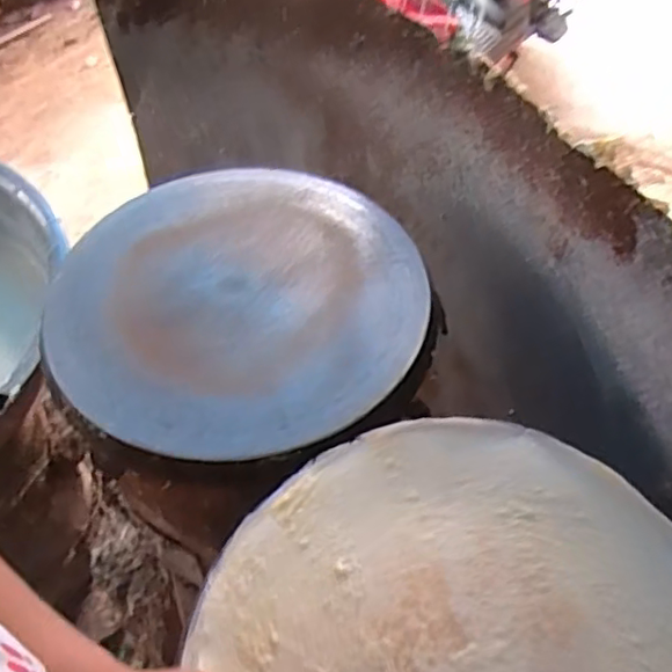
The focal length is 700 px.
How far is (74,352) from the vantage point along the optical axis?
67.1cm

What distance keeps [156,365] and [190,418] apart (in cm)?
7.5

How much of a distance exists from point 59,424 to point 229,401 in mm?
674

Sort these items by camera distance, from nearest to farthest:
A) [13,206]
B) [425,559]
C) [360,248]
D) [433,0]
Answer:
[425,559]
[360,248]
[13,206]
[433,0]

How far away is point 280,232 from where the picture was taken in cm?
74.8

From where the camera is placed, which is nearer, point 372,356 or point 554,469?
point 554,469

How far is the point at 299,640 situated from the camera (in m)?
0.48

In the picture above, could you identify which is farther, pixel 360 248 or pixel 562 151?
pixel 360 248

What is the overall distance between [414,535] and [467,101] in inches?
19.19

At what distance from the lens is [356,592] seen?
1.639ft

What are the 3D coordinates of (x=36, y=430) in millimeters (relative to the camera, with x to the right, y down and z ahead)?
(-490, 154, 1138)

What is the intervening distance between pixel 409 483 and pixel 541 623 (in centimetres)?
13.7

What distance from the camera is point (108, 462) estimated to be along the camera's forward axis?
631 mm

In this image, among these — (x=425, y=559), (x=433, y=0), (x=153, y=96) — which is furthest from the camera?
(x=433, y=0)

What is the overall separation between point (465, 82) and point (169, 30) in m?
0.54

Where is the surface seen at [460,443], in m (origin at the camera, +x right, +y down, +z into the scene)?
(0.101, 0.087, 0.567)

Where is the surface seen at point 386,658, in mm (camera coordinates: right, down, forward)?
(34, 217, 469)

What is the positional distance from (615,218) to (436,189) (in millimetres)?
354

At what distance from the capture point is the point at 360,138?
100.6 centimetres

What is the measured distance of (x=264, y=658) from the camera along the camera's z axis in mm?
477

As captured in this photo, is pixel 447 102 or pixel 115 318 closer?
pixel 115 318

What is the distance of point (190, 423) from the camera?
0.61m

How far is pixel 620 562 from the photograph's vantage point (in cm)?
50.8
